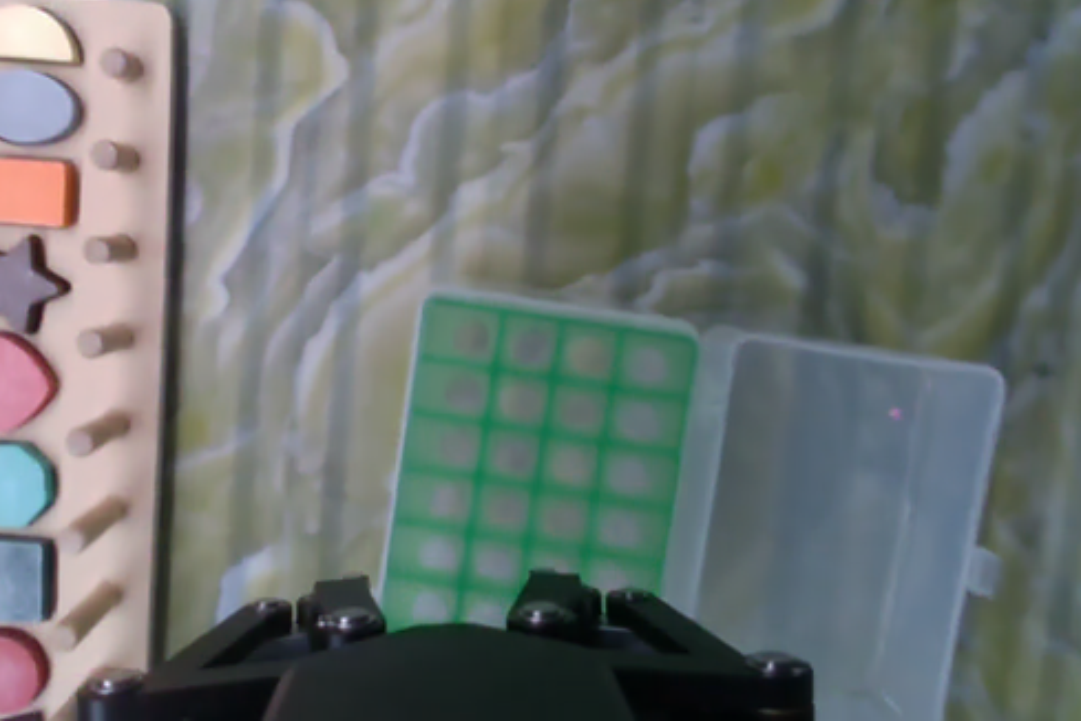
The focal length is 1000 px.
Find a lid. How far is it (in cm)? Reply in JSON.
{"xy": [827, 565], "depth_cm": 43.6}
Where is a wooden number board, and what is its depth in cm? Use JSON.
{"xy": [3, 91], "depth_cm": 41.7}
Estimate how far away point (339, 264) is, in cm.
43.3
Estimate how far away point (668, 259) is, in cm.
42.7
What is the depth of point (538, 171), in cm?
42.6
